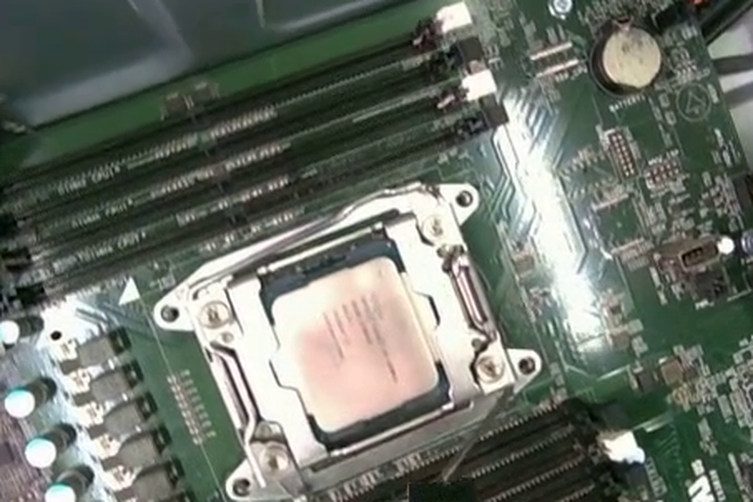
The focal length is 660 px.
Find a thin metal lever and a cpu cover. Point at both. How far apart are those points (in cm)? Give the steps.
Thin metal lever: pixel (479, 428), depth: about 20.5 cm
Cpu cover: pixel (461, 296), depth: about 20.0 cm
Offset in the image plane: about 4.2 cm
Depth offset = 20.5 - 20.0 = 0.5 cm
Distance = sqrt(offset in the image plane^2 + depth offset^2) = sqrt(4.2^2 + 0.5^2) = 4.2 cm
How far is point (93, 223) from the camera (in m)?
0.188
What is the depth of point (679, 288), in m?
0.217
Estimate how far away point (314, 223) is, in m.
0.197
